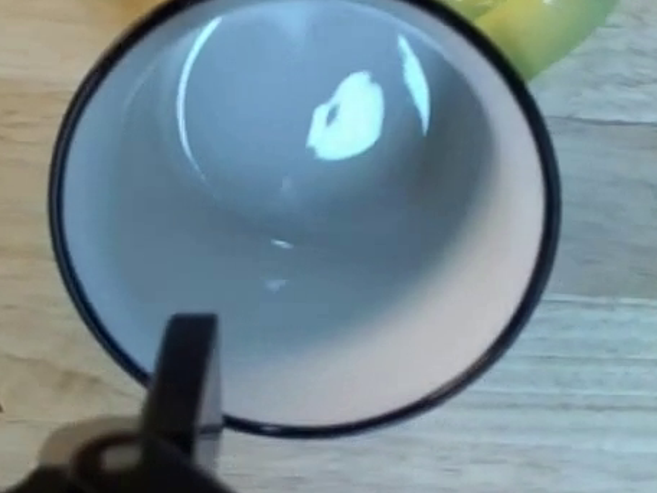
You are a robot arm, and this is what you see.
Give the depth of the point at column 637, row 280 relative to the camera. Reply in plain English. The z-distance from the camera to the point at column 637, row 280 is 29.9 cm.
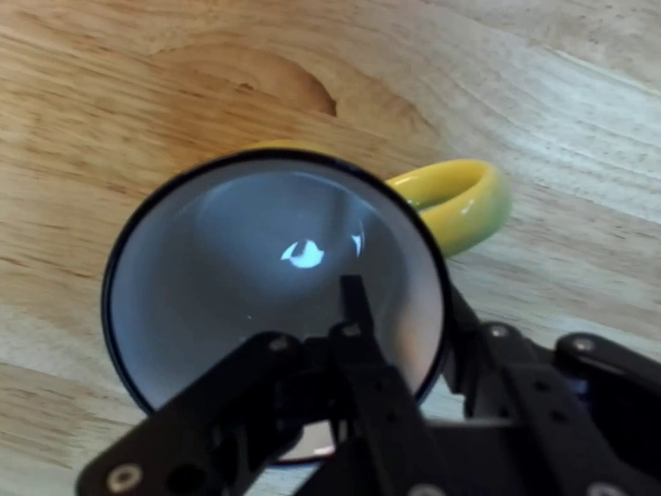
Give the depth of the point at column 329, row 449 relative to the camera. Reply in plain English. The z-distance from the camera to the point at column 329, row 449 is 15.1 cm.
